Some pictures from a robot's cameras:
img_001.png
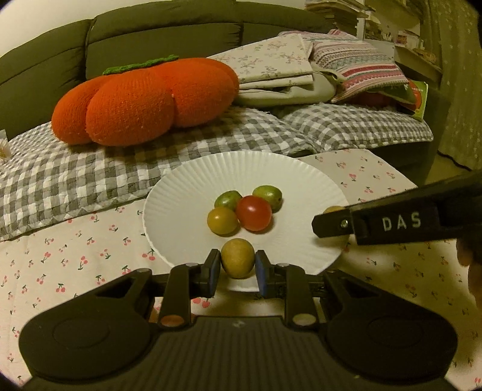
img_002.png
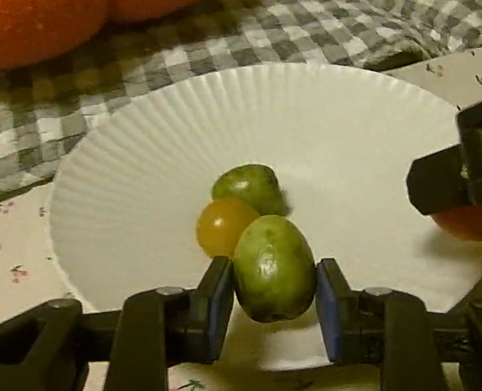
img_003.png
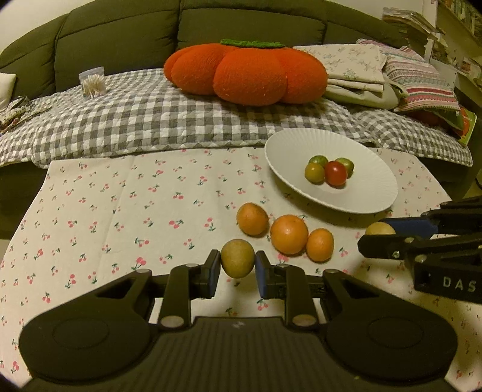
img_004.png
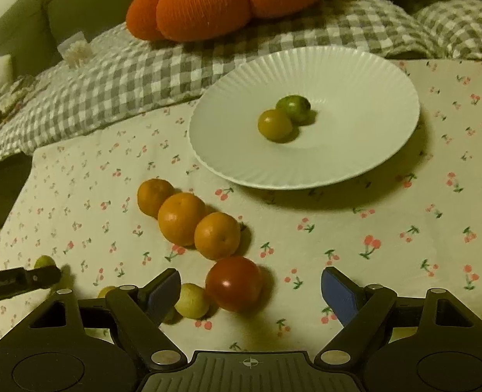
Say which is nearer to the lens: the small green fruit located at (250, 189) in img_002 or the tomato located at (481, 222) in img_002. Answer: tomato
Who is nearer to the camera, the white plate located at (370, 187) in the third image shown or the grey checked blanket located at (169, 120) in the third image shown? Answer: white plate
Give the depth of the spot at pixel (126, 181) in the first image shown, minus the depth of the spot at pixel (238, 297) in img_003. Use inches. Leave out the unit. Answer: 3.0
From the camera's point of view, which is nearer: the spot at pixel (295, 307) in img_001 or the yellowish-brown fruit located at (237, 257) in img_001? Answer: spot at pixel (295, 307) in img_001
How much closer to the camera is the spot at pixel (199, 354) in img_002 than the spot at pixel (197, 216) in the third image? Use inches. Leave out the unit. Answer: 6.3
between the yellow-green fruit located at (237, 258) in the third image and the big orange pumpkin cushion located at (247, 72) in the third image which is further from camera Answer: big orange pumpkin cushion
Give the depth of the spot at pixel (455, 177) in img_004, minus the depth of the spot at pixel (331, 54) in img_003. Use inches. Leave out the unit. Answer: -14.7
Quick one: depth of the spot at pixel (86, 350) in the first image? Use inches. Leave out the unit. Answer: 1.5
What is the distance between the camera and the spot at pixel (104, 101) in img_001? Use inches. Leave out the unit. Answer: 9.1
